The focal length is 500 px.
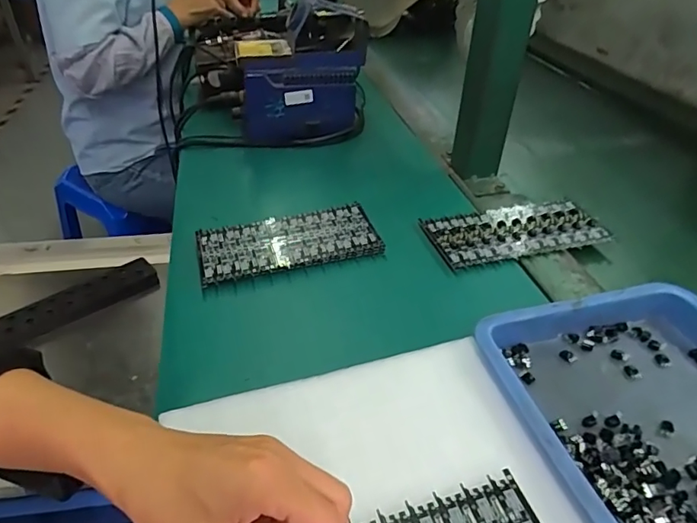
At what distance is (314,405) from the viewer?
1.017 ft

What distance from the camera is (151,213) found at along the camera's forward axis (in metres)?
1.046

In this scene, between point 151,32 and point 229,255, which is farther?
point 151,32

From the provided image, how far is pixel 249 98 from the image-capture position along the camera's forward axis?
0.620 m

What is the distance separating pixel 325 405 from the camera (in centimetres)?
31.0

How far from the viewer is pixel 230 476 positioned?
0.208 metres

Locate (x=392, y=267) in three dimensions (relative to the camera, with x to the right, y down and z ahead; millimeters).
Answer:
(39, 5, 446)

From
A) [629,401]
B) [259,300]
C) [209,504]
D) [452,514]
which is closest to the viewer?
[209,504]

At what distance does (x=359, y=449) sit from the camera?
28.6 centimetres

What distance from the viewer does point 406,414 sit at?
30.3cm

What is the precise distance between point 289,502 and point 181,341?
7.92 inches

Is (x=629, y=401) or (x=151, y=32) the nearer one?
(x=629, y=401)

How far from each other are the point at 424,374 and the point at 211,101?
1.765 ft

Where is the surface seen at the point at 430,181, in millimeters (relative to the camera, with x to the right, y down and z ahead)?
(92, -90, 568)

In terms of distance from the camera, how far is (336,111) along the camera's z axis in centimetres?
63.4

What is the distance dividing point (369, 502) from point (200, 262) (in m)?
0.260

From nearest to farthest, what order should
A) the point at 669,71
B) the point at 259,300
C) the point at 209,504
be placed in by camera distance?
the point at 209,504, the point at 259,300, the point at 669,71

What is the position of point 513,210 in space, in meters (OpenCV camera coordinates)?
(0.163, -0.051, 0.508)

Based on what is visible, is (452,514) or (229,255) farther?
(229,255)

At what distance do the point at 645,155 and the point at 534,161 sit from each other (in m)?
0.152

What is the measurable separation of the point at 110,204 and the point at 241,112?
0.569 metres

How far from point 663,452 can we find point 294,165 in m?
0.462

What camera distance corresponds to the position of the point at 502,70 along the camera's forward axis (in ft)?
1.597
